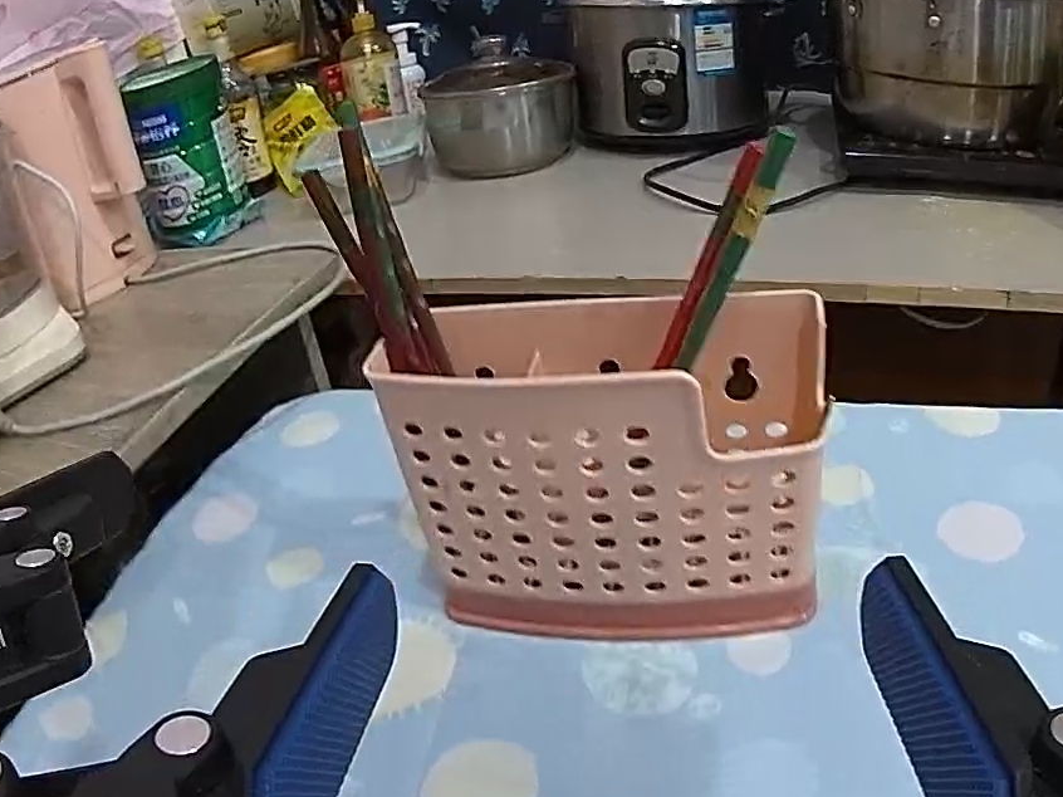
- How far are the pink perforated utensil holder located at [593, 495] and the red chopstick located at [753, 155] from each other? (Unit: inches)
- 6.0 in
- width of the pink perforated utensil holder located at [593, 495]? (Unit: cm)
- 17.9 cm
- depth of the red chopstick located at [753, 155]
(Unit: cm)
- 29.9 cm
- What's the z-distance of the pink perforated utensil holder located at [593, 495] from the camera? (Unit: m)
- 0.319 m
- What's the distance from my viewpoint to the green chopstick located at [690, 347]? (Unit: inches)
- 12.9 in
